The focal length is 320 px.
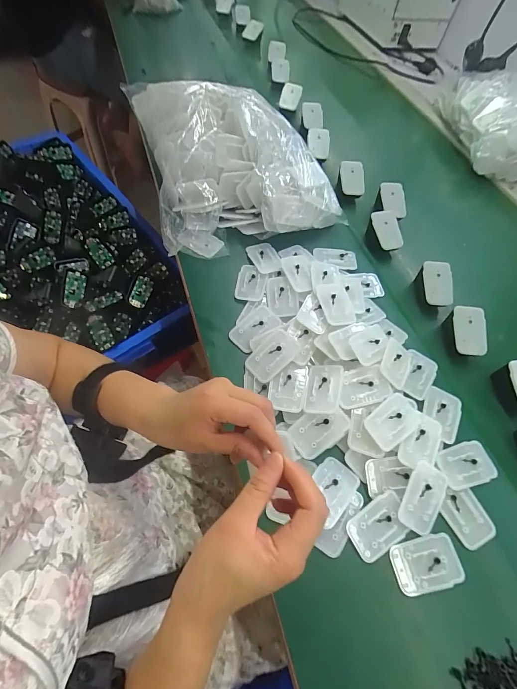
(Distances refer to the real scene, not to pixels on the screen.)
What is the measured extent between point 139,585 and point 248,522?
170 millimetres

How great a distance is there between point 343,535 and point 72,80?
57.41 inches

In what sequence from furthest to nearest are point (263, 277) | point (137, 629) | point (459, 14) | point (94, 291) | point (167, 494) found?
point (459, 14) > point (94, 291) > point (263, 277) > point (167, 494) > point (137, 629)

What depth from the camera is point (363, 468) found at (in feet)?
1.203

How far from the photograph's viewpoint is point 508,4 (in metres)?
0.576

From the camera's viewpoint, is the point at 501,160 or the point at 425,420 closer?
the point at 425,420

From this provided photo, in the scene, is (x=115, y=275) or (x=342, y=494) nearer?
(x=342, y=494)

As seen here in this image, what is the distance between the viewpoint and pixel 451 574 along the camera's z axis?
324 millimetres

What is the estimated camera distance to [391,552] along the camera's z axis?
1.087ft

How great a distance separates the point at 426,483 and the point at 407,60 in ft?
3.389

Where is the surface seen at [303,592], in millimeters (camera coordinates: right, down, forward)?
(44, 244, 318)

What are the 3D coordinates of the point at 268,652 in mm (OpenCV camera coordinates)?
(11, 360, 377)

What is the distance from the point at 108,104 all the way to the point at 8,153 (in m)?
0.749

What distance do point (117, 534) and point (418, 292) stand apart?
515 mm

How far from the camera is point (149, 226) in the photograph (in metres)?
0.655

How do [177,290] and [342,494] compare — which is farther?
[177,290]

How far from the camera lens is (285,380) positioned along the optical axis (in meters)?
0.408

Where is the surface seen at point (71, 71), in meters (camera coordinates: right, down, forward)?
(-0.627, -0.917, 1.084)

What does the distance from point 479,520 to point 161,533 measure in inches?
13.60

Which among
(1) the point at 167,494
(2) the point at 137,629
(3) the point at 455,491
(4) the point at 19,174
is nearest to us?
(2) the point at 137,629

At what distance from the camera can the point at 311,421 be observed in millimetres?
377

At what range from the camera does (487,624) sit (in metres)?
0.308

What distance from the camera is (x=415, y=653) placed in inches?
11.66
